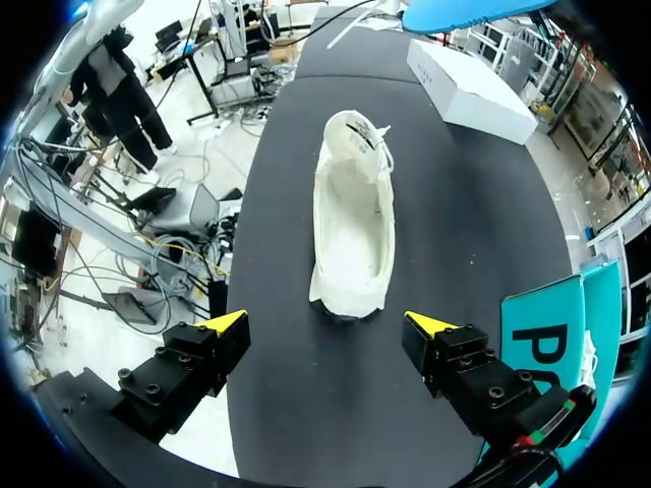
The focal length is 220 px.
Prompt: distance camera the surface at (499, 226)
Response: Estimated at 28.9 centimetres.

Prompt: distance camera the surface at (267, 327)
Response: Estimated at 25.0 centimetres.

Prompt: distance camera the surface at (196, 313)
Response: Estimated at 81.9 centimetres.

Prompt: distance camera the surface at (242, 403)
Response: Estimated at 21.1 centimetres.

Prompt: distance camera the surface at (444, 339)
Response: Estimated at 6.6 centimetres.

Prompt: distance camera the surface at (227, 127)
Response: Estimated at 150.2 centimetres.

